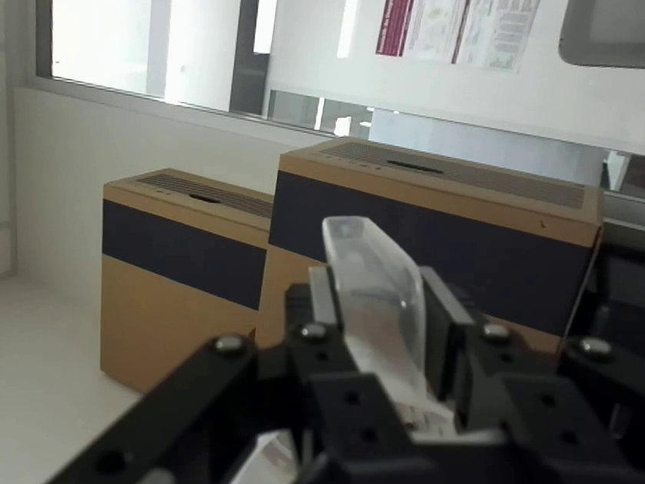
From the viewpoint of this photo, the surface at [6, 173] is 1807 mm away.
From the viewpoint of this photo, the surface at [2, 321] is 1640 mm away.
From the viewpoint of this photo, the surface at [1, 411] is 1287 mm away.
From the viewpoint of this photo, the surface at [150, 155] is 1509 mm away.
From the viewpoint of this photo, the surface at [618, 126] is 2148 mm away.
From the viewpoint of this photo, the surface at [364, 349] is 158 mm away.
